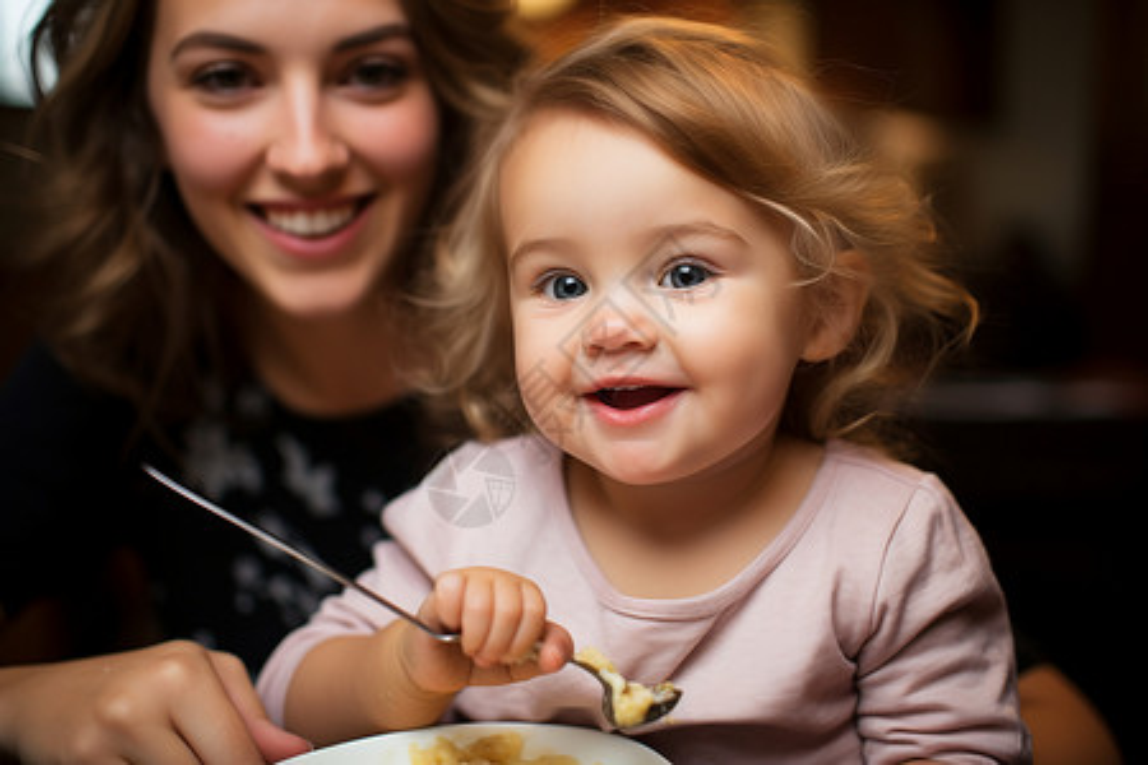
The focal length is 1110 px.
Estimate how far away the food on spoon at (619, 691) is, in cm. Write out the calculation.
Edge pixels: (571, 660), (677, 704)
Physical size across the view ≈ 4.6 cm
Size in pixels = √((677 − 571)² + (704 − 660)²) = 115 px
Depth = focal length × physical size / size in pixels = 1110 × 4.6 / 115 = 44.4 cm
